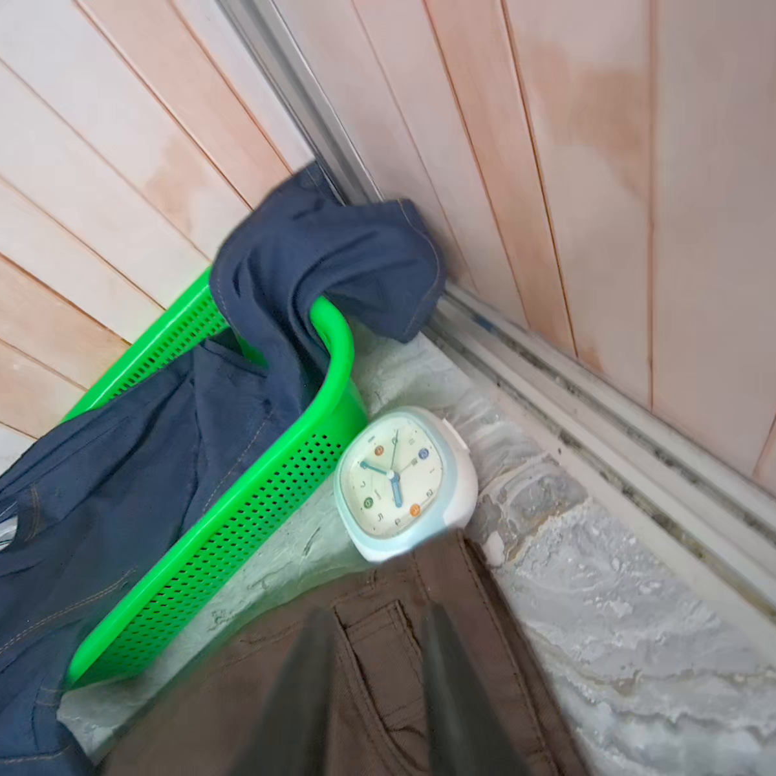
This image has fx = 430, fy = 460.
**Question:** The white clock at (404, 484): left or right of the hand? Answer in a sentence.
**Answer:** It's right for the white clock at (404, 484).

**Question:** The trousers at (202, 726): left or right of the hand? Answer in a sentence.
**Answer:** It's left for the trousers at (202, 726).

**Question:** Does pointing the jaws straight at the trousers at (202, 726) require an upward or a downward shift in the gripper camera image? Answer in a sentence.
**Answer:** Shift down.

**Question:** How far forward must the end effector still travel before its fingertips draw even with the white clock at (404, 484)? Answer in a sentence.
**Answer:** The white clock at (404, 484) is 0.18 m ahead.

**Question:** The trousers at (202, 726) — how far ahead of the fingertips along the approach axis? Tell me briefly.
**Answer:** 0.10 m or so.

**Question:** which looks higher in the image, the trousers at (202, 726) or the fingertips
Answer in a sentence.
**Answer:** In the image, the fingertips appear higher than the trousers at (202, 726).

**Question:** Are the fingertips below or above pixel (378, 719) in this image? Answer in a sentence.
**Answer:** In the image, the fingertips are above pixel (378, 719).

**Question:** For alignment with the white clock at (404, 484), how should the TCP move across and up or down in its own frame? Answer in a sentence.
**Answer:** It's 0.02 m right and 0.11 m down in the gripper's frame.

